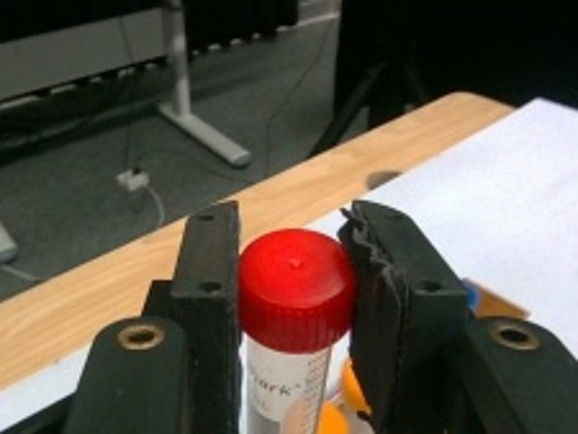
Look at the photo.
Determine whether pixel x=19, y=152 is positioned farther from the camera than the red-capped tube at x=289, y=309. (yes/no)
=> yes
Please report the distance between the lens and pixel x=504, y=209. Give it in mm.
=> 493 mm
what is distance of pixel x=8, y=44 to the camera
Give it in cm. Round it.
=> 148 cm
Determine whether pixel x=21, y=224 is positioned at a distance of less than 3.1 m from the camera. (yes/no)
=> yes
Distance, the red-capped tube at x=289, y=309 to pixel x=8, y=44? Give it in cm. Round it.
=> 167 cm
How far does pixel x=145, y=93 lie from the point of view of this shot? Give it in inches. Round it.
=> 84 in
